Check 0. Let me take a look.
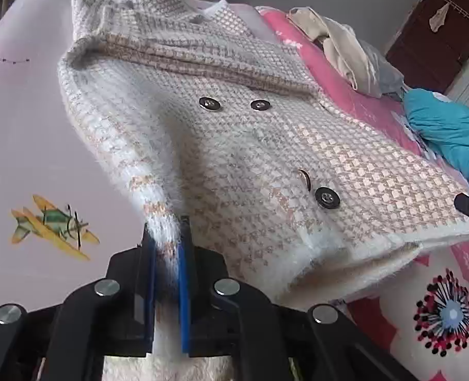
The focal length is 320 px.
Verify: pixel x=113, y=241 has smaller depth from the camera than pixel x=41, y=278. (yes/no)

No.

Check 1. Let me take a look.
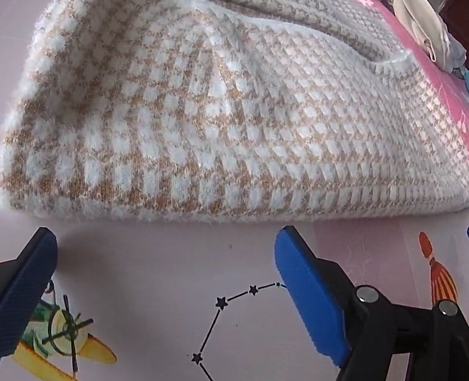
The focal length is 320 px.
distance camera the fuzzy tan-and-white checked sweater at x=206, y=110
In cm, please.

Approximately 15.1 cm.

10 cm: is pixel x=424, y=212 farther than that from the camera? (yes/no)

Yes.

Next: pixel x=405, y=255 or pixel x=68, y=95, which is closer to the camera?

Pixel x=68, y=95.

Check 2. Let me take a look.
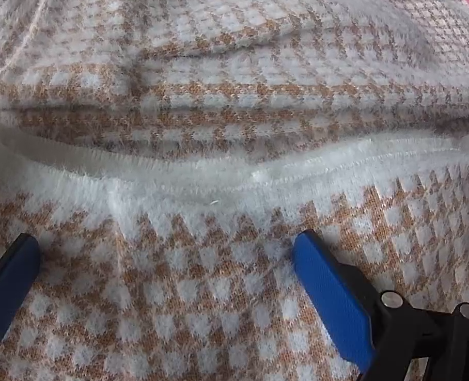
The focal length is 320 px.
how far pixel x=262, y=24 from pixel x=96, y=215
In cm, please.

Approximately 12.1 cm.

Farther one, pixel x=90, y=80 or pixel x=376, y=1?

Pixel x=376, y=1.

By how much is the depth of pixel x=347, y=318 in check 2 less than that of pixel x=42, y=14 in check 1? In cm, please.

7.7 cm.

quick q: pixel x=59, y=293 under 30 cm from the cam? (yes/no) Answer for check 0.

Yes.

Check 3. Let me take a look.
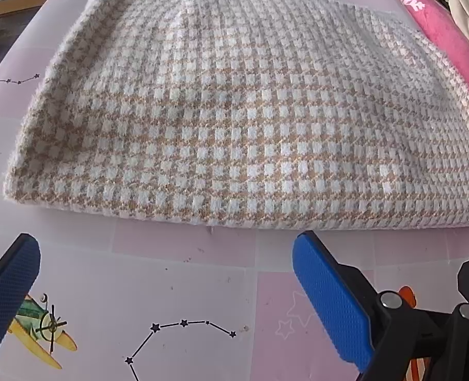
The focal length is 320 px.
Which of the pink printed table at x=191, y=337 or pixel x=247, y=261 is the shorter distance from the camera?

The pink printed table at x=191, y=337.

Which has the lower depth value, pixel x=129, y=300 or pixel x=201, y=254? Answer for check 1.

Pixel x=129, y=300.

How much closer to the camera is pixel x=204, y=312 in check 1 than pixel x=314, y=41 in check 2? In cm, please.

2.2 cm.

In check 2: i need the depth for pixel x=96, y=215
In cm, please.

Approximately 10.8 cm.

